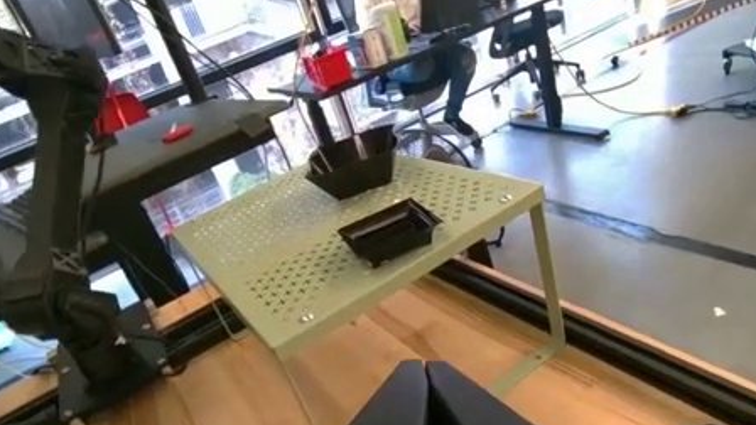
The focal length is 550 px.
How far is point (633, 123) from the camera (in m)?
3.008
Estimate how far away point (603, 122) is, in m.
3.160
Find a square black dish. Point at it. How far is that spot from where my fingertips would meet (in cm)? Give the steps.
Where the fingertips would meet: at (432, 383), depth ≈ 10.9 cm
Square black dish: at (392, 233), depth ≈ 38.0 cm
Forward = object depth - fingertip depth = 38.0 - 10.9 = 27.1 cm
Right of the fingertips ≈ -0.1 cm
Down from the fingertips ≈ -5.8 cm
Distance = √(forward² + right² + down²) = √(27.1² + (-0.1)² + (-5.8)²) = 27.7 cm
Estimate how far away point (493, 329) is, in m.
0.520
